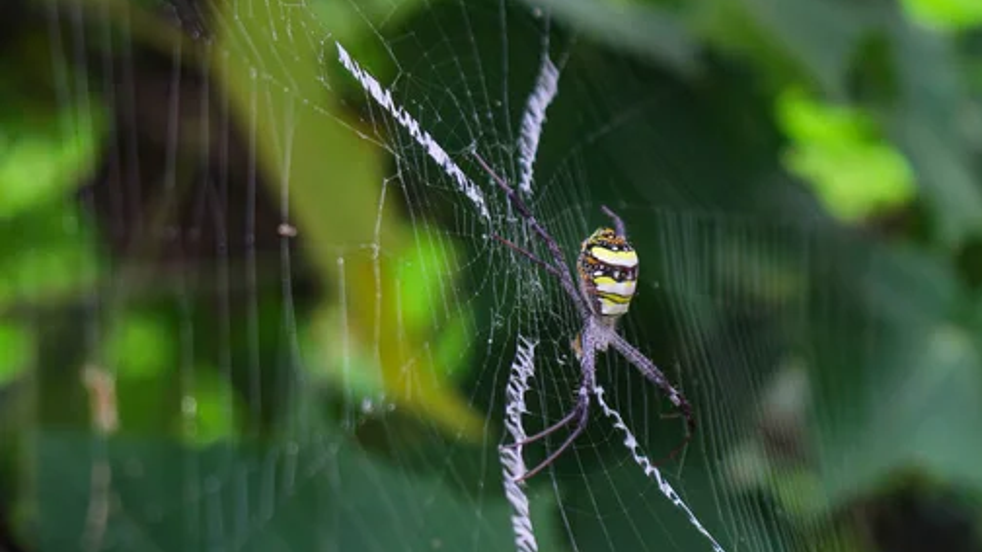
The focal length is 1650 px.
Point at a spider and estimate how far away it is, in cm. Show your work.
Pixel: (595, 311)
Edges: (478, 155), (680, 447)
Size in the image = √((680 - 478)² + (447 - 155)²) = 355 px
Actual size ≈ 4.3 cm
Depth = focal length · actual size / size in the image = 1650 · 4.3 / 355 = 20.0 cm
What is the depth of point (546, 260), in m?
0.202
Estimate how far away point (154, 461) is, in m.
0.259
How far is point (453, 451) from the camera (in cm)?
22.7
